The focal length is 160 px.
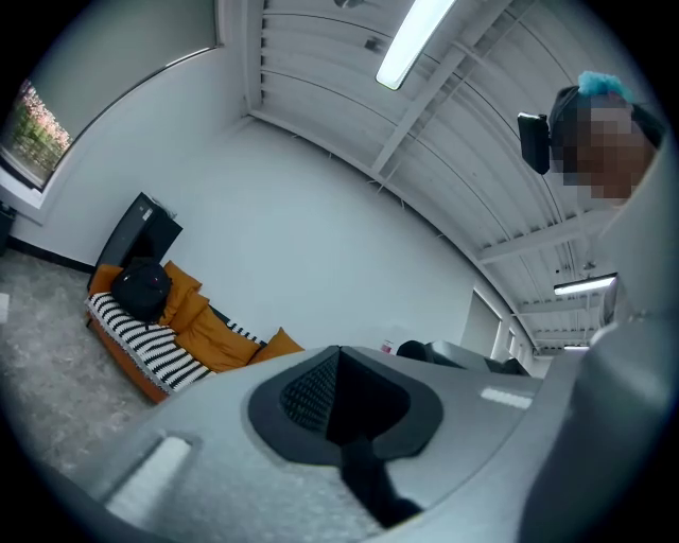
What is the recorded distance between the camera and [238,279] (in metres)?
1.53

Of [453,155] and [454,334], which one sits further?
[454,334]

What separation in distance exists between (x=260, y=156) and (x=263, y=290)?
1906mm

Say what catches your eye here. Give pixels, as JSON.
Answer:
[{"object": "thin black strap", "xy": [365, 483]}, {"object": "sofa", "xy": [159, 350]}]

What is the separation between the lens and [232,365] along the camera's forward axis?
3.507 ft

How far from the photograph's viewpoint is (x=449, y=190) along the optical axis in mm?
1853

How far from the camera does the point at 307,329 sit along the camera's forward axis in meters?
1.63

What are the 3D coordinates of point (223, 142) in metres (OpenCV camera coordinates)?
(-1.829, -1.976, 1.755)

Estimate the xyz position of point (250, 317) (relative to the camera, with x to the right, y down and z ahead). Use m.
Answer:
(-0.933, 0.507, 1.494)

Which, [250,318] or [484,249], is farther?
[484,249]

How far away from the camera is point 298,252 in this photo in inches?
69.92

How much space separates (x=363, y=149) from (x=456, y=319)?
3041 mm

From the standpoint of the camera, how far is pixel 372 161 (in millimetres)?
2003

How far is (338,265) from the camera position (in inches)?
73.81

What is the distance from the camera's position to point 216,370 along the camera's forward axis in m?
0.97

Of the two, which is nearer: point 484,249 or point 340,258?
point 340,258

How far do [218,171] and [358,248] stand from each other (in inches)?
87.23

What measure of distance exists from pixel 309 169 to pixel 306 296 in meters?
1.76
